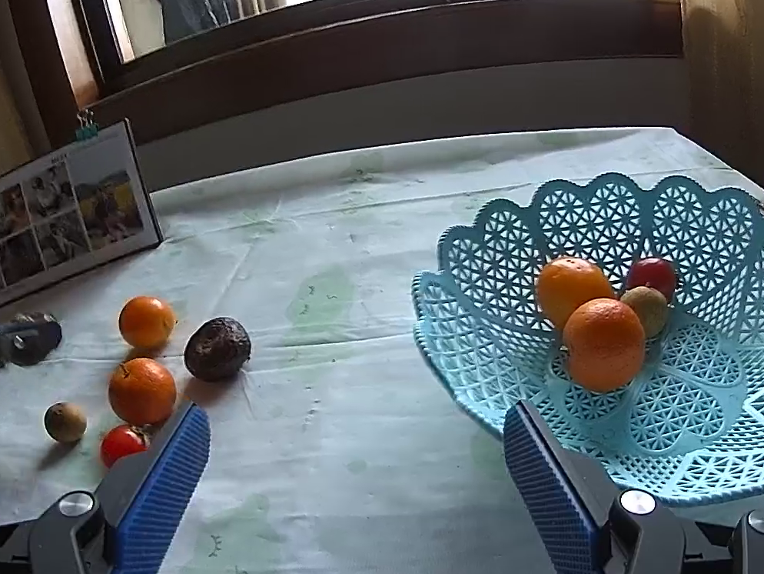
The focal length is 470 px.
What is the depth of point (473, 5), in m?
0.652
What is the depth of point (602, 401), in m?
0.182
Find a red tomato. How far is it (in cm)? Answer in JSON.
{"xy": [124, 439], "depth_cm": 20.4}
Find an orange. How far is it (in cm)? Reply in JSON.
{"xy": [602, 335], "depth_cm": 17.2}
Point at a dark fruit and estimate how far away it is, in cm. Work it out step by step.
Position in the image: (218, 349)
Opposite edges: (193, 375), (242, 326)
Size in pixels = sqrt((242 - 193)^2 + (375 - 326)^2) = 69 px
Actual size: about 4.0 cm
Depth = focal length * actual size / size in pixels = 470 * 4.0 / 69 = 27.2 cm
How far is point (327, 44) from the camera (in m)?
0.713
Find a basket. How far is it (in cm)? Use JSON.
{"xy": [671, 439], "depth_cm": 15.4}
